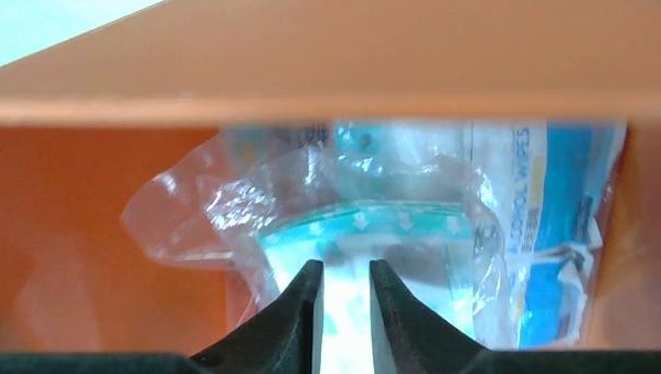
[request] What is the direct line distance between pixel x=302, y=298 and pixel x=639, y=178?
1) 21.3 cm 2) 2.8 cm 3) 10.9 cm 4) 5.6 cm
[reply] 3) 10.9 cm
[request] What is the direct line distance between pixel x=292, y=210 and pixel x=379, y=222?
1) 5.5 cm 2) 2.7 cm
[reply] 2) 2.7 cm
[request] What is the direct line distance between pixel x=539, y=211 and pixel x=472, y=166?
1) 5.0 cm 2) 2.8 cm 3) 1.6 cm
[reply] 2) 2.8 cm
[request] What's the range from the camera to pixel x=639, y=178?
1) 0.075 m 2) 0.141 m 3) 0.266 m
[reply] 2) 0.141 m
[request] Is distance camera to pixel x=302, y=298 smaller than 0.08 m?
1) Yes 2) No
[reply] 2) No
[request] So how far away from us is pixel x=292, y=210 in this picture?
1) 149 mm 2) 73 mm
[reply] 1) 149 mm
